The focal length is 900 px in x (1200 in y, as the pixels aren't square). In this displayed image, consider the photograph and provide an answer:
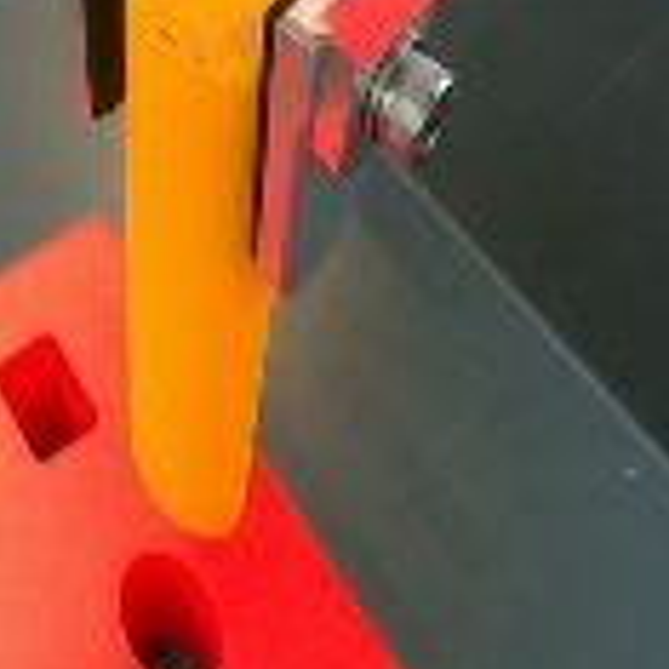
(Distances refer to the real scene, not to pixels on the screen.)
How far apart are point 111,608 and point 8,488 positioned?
4.6 cm

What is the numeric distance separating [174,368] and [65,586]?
0.376 feet

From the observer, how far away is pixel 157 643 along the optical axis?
0.295 meters

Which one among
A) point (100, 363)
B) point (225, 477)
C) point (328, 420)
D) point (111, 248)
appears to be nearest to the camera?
point (225, 477)

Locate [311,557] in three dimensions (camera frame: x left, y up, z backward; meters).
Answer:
(0.007, -0.051, -0.276)

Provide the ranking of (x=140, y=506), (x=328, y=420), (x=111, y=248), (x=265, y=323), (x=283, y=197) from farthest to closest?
(x=328, y=420), (x=111, y=248), (x=140, y=506), (x=265, y=323), (x=283, y=197)

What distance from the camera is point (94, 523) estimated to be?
0.887ft

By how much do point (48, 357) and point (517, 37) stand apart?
0.205m

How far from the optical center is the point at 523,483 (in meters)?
0.357

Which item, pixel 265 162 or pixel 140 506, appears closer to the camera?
pixel 265 162

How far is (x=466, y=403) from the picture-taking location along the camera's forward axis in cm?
37.0

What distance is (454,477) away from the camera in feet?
1.162

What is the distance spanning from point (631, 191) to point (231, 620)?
194 mm

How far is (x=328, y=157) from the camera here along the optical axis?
122 millimetres

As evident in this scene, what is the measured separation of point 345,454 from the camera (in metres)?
0.352

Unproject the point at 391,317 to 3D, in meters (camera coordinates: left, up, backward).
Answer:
(-0.023, 0.005, -0.386)

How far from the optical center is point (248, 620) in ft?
0.865

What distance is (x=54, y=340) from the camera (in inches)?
11.86

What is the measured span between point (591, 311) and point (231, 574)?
0.181 meters

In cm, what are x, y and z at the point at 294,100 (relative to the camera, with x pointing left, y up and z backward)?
(0.5, 2.3, -11.9)

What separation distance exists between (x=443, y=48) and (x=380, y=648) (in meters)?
0.208

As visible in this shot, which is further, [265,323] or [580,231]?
[580,231]

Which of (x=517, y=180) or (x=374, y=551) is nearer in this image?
(x=374, y=551)
